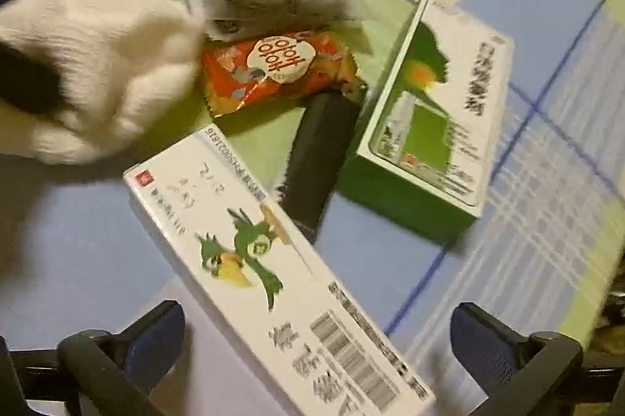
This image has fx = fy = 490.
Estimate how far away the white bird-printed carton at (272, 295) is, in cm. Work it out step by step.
Actual size ≈ 3.6 cm
Endpoints: (231, 329), (320, 257)
Size in the image = √((320 - 231)² + (329 - 257)²) = 114 px
Distance = focal length × actual size / size in the image = 490 × 3.6 / 114 = 15.5 cm
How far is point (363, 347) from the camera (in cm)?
14.7
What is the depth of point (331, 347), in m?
0.145
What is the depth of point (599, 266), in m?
0.229
